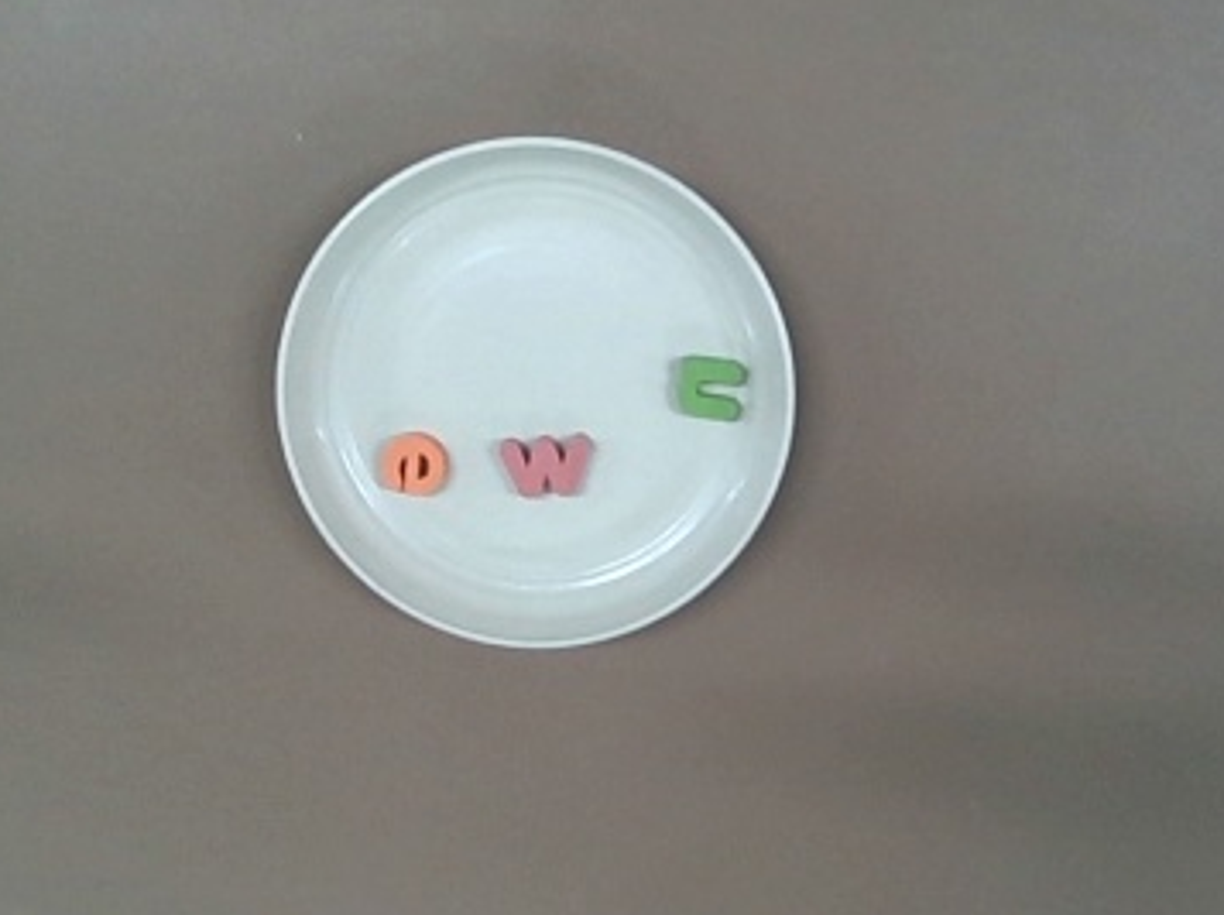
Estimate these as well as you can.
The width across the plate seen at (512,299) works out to 19.8 cm.
